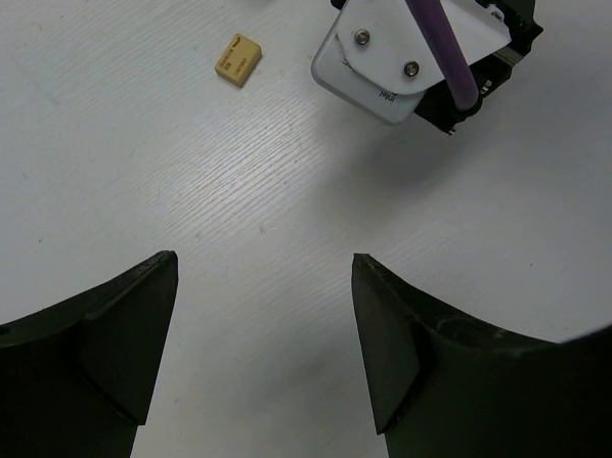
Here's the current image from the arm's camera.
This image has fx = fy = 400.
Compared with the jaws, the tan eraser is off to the left.
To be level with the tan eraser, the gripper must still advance 19.9 centimetres.
